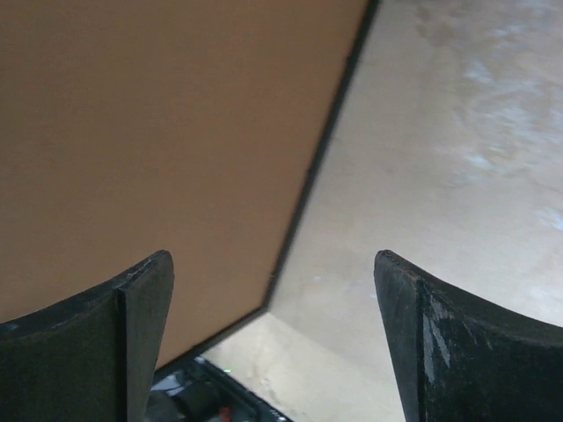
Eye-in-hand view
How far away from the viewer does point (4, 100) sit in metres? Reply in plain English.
0.171 m.
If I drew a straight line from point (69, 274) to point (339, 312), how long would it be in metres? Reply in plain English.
About 0.298 m.
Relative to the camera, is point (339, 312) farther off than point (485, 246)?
Yes.
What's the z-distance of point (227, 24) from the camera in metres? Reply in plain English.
The camera is 0.250 m from point (227, 24).
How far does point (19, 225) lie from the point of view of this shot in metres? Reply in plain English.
Looks like 0.201 m.
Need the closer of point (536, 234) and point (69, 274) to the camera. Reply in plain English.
point (69, 274)
